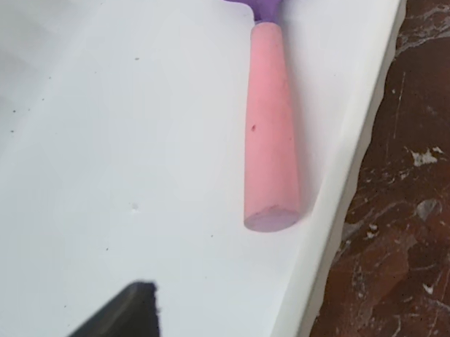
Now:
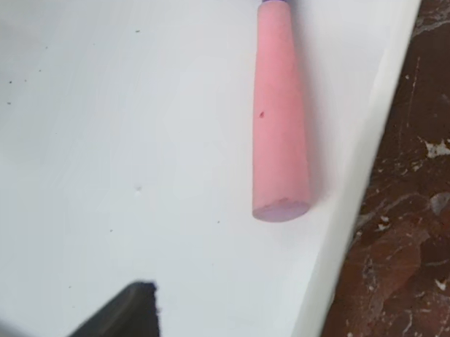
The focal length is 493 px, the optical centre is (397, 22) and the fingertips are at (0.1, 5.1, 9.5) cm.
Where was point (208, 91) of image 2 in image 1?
[203, 111]
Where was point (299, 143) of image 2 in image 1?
[289, 154]
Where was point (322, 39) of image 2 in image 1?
[311, 58]
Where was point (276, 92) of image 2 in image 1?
[267, 106]
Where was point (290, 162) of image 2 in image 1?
[280, 172]
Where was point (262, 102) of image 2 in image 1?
[253, 117]
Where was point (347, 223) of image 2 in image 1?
[335, 231]
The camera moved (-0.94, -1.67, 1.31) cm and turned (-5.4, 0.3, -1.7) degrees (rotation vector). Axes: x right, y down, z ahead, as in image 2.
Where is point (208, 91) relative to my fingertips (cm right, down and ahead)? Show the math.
Match in image 1: (203, 111)
Lens distortion: small
Without the rotation = (203, 111) rotated by (5.4, -0.3, 1.7) degrees = (200, 58)
Shift in y = 58 − 91 = -33 px
Pixels from centre = 58 − 22 = 36 px
Depth = (focal length × move down − pixels from centre × move ahead) / shift = (493 × (-1.67) − 36 × 1.31) / (-33) = (-823.31 − 47.16) / (-33) = -870.47 / (-33) = 26.4 cm
Right of the camera ≈ -10.1 cm
Down from the camera ≈ 3.5 cm
Offset = (right, down, depth) − fingertips = (-10.1, 3.5, 26.4) − (0.1, 5.1, 9.5) = (-10.2, -1.6, 16.9) cm
Between the fingers? no
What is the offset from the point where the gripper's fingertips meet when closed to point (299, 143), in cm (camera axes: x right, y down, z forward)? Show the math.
Match in image 1: (289, 154)
Lens distortion: small
Without the rotation = (289, 154) rotated by (5.4, -0.3, 1.7) degrees = (285, 102)
Shift in y = 102 − 143 = -41 px
Pixels from centre = 102 − 22 = 80 px
Depth = (focal length × move down − pixels from centre × move ahead) / shift = (493 × (-1.67) − 80 × 1.31) / (-41) = (-823.31 − 104.8) / (-41) = -928.11 / (-41) = 22.6 cm
Right of the camera ≈ -4.5 cm
Down from the camera ≈ 5.2 cm
Offset = (right, down, depth) − fingertips = (-4.5, 5.2, 22.6) − (0.1, 5.1, 9.5) = (-4.6, 0.1, 13.1) cm
Between the fingers? no
